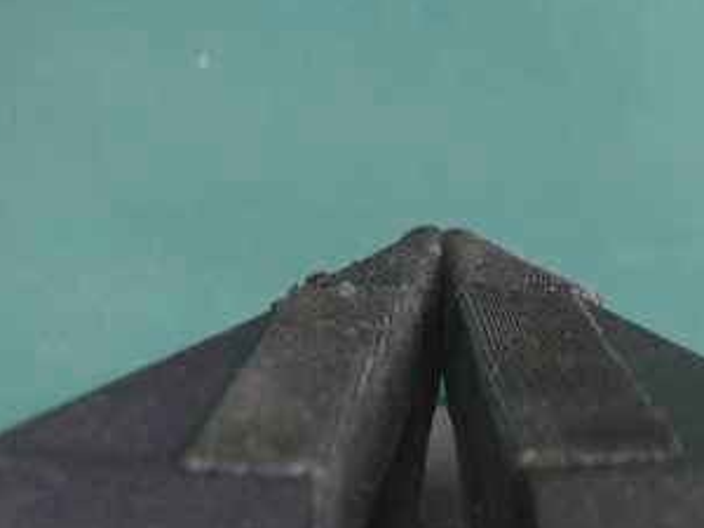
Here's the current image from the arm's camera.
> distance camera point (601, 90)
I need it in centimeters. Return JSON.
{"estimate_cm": 42.9}
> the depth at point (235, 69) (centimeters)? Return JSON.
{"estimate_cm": 43.1}
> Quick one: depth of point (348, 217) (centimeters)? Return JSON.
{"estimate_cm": 44.0}
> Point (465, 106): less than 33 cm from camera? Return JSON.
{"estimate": false}
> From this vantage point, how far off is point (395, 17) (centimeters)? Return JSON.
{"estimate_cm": 42.6}
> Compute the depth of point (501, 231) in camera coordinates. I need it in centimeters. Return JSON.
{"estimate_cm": 43.8}
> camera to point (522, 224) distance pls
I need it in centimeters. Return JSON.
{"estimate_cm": 43.9}
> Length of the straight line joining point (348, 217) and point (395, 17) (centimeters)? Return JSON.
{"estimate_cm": 6.0}
